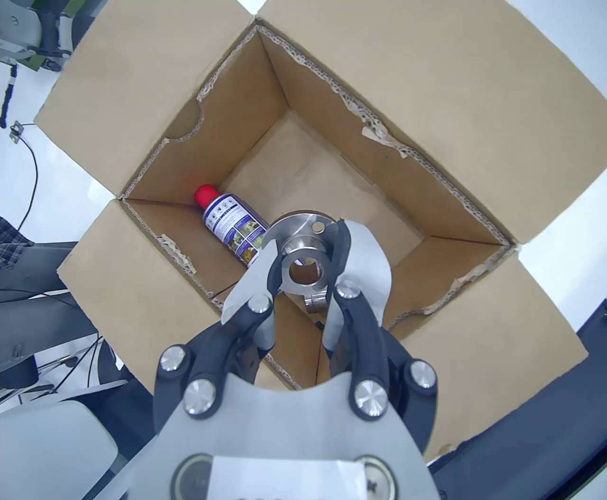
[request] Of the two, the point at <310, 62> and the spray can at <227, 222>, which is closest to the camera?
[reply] point at <310, 62>
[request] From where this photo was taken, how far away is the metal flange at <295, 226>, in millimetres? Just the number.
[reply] 132
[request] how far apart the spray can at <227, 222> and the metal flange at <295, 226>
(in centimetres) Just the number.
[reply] 20
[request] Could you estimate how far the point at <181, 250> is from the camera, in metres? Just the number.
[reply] 0.24
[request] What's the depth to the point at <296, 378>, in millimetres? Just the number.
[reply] 223
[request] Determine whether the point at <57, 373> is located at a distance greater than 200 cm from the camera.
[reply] no
